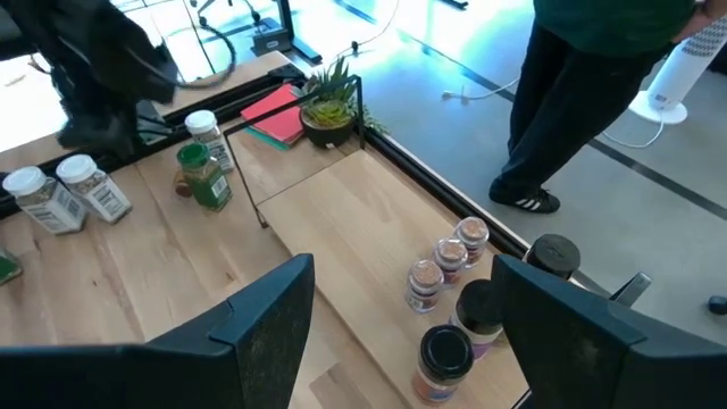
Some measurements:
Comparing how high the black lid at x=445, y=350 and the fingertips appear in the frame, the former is lower.
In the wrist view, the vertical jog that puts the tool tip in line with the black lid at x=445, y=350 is 16.1 cm down.
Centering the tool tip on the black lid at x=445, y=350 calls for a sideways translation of 5.1 cm to the right.
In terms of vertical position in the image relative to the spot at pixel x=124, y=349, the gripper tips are further up.
